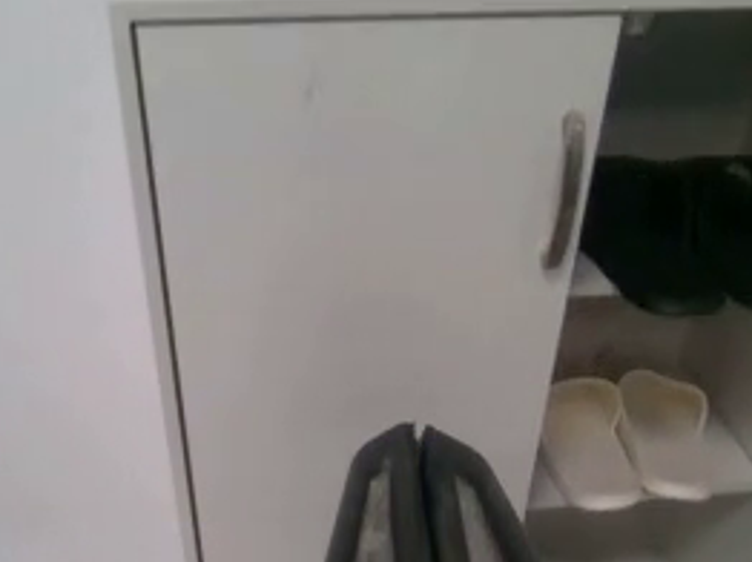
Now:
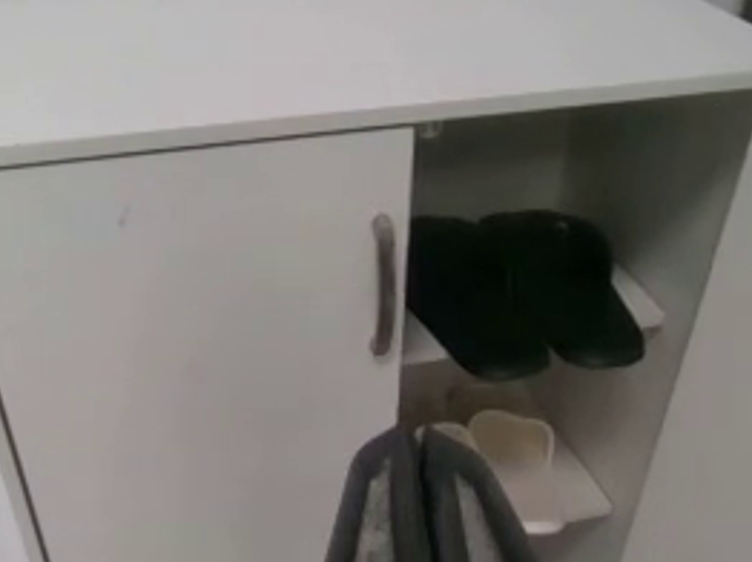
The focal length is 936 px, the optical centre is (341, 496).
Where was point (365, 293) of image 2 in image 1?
[545, 199]
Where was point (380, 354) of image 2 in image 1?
[551, 268]
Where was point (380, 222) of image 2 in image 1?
[571, 121]
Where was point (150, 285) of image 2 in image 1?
[331, 166]
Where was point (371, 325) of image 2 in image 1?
[546, 236]
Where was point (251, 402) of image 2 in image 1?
[414, 308]
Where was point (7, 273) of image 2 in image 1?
[192, 137]
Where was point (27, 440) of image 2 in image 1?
[188, 320]
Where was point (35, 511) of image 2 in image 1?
[186, 398]
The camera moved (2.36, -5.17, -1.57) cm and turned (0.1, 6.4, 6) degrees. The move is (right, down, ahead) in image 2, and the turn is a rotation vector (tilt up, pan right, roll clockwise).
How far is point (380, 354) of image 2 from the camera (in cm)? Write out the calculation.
Same point in image 1: (551, 268)
Lens distortion: small
With the camera's turn undone = (551, 268) rotated by (-0.1, -6.4, -6) degrees = (419, 259)
Disparity in y = 259 - 354 = -95 px
Pixels from centre = 259 - 496 = -237 px
Depth = (focal length × move down - pixels from centre × move ahead) / disparity = (936 × (-5.17) - (-237) × (-1.57)) / (-95) = (-4839.12 - 372.09) / (-95) = -5211.21 / (-95) = 54.9 cm
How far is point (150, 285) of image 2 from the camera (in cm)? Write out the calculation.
Same point in image 1: (331, 166)
Lens distortion: small
With the camera's turn undone = (331, 166) rotated by (-0.1, -6.4, -6) degrees = (191, 173)
Disparity in y = 173 - 285 = -112 px
Pixels from centre = 173 - 496 = -323 px
Depth = (focal length × move down - pixels from centre × move ahead) / disparity = (936 × (-5.17) - (-323) × (-1.57)) / (-112) = (-4839.12 - 507.11) / (-112) = -5346.23 / (-112) = 47.7 cm
